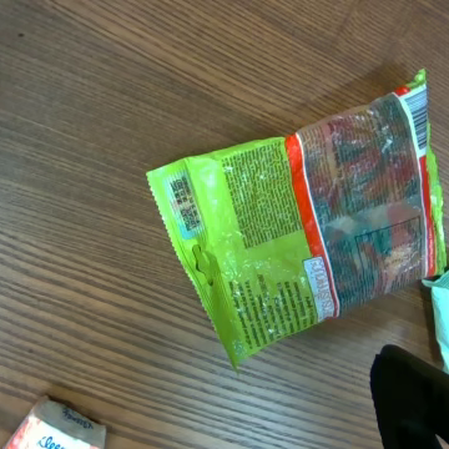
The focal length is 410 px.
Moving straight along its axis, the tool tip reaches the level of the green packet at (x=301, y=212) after 15.4 cm.
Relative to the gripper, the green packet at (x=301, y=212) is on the right.
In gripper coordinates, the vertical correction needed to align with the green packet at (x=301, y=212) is 2.9 cm down.
